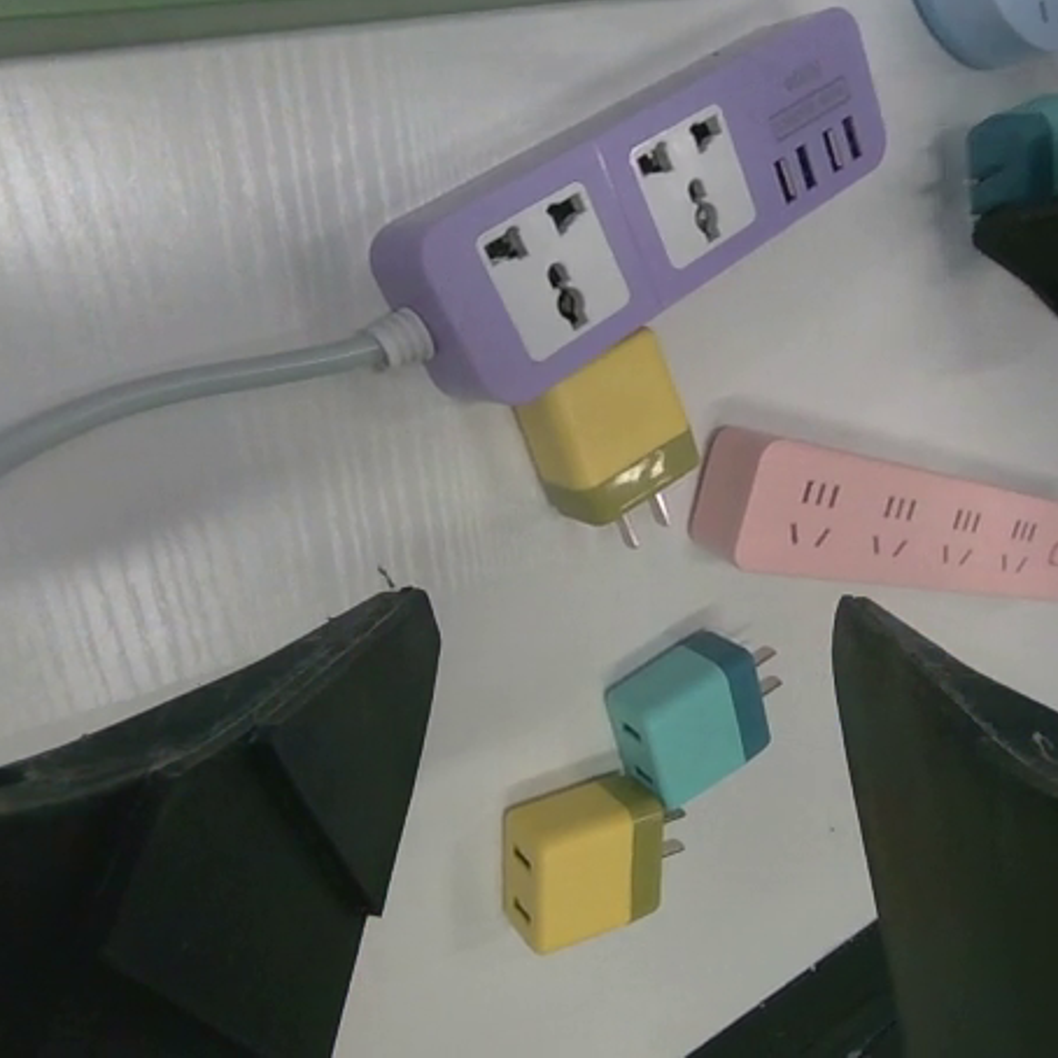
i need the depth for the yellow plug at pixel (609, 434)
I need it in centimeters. 24.9 cm
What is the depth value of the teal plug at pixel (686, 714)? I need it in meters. 0.288 m
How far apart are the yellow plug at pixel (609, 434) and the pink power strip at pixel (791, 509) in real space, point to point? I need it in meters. 0.074 m
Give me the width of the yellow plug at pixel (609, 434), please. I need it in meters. 0.046 m
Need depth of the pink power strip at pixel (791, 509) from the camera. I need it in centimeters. 29.3 cm
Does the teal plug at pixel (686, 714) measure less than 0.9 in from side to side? Nope
